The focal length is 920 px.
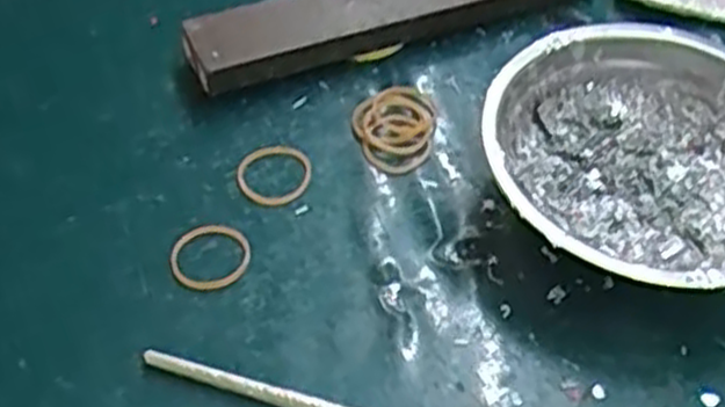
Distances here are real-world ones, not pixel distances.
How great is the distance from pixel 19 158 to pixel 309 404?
16.7 centimetres

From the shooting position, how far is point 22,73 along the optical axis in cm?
40.3

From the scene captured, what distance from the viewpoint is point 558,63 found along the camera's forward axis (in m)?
0.374

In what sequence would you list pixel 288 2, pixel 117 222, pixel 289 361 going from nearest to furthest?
pixel 289 361 → pixel 117 222 → pixel 288 2

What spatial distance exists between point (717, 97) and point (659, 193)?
0.159 ft

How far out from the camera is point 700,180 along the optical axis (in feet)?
1.204

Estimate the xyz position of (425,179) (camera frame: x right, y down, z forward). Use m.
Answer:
(0.026, -0.010, 0.375)

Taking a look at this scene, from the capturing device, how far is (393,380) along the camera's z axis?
32.1cm

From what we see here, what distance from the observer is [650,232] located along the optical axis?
35.1 centimetres

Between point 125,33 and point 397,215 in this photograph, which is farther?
point 125,33

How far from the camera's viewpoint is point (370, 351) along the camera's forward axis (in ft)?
1.075

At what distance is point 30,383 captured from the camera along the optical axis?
320 mm

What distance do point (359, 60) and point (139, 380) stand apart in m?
0.170

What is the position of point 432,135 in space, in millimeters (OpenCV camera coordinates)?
(29, -29, 387)

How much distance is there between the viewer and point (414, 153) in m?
0.384

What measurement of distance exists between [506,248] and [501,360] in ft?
0.158

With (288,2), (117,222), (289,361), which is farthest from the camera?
(288,2)

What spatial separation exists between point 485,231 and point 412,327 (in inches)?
2.06

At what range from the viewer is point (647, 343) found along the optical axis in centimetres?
33.1

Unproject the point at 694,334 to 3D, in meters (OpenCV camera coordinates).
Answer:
(0.121, 0.048, 0.333)

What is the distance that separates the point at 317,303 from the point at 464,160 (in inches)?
3.58

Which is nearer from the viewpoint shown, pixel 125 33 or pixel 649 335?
pixel 649 335
